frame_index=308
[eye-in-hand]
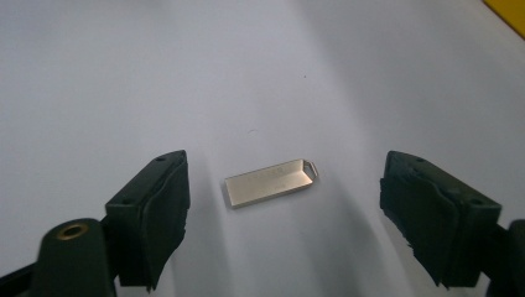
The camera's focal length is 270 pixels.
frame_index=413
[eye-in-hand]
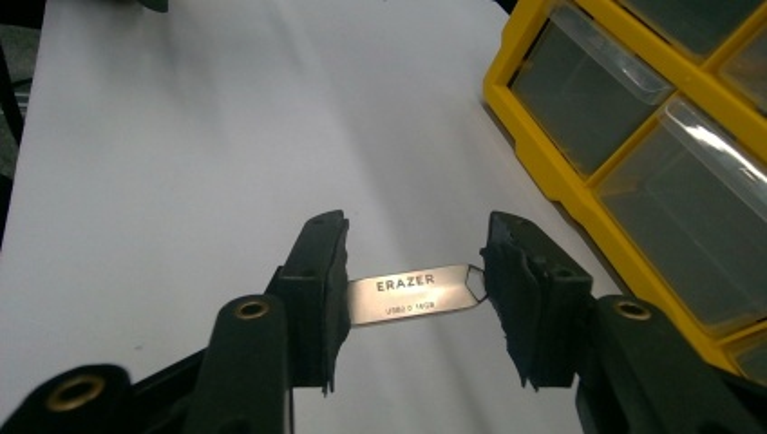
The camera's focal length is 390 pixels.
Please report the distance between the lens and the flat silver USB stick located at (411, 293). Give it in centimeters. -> 8.5 cm
